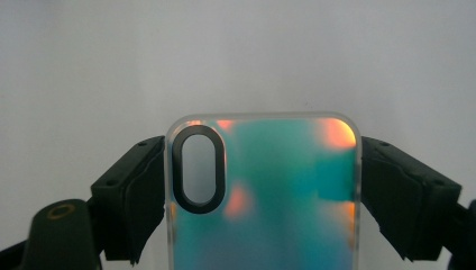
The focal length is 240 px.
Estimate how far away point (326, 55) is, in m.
0.153
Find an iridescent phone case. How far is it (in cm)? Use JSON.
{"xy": [275, 222], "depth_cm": 7.8}
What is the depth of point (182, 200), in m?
0.076
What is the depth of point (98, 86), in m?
0.136
